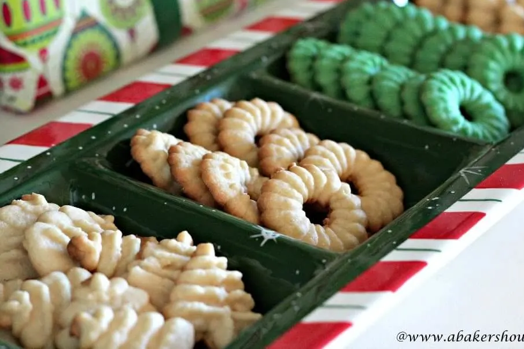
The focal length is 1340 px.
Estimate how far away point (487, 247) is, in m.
0.54
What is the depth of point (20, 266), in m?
0.49
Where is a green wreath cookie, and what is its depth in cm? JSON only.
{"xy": [515, 75], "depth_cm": 63.3}
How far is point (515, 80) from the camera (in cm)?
63.2
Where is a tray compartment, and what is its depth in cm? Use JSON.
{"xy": [326, 124], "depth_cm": 59.8}
